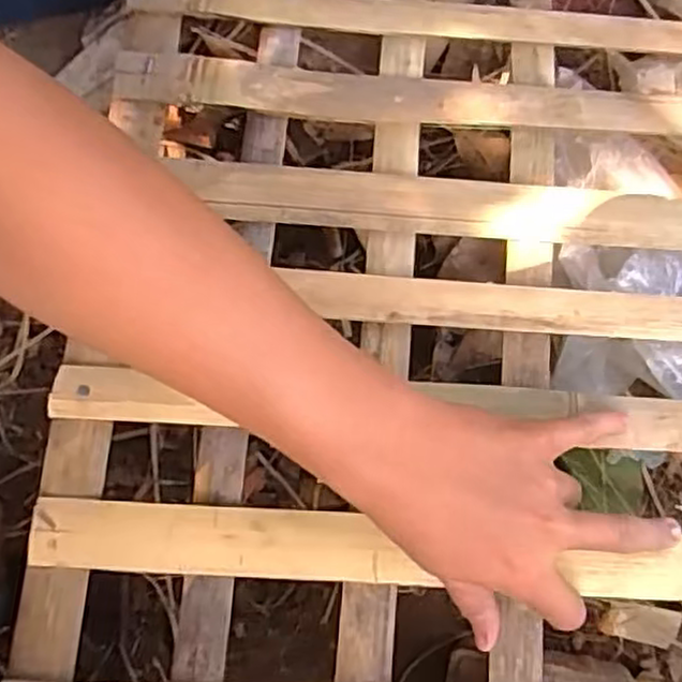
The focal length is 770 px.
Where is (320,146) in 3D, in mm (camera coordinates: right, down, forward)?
(-12, -143, 579)

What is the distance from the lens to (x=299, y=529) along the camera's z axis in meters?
0.42

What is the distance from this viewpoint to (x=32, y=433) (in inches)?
22.53

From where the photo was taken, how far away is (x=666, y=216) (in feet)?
1.46

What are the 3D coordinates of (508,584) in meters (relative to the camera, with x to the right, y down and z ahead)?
(0.078, 0.112, 0.348)

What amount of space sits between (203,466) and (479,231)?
0.21 m

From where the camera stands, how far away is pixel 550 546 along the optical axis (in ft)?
1.15

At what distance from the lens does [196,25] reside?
1.799ft

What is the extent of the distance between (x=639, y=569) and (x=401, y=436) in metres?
0.16

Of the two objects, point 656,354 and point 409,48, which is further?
point 409,48

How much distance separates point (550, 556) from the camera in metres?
0.35

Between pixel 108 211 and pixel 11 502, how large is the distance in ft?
1.05

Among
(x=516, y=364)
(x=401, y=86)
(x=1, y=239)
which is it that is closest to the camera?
(x=1, y=239)

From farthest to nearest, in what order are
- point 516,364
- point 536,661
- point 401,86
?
1. point 401,86
2. point 516,364
3. point 536,661

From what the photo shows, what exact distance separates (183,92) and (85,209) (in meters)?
0.23

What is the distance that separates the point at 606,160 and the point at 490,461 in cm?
24.8

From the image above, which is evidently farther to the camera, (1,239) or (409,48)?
(409,48)

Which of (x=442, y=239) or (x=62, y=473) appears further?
(x=442, y=239)

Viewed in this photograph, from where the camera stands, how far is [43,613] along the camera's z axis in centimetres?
42.9

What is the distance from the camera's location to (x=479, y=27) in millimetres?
502

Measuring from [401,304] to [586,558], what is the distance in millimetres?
172

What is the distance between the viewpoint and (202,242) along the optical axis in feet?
0.99

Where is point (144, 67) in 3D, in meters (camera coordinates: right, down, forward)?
(-0.117, -0.169, 0.506)
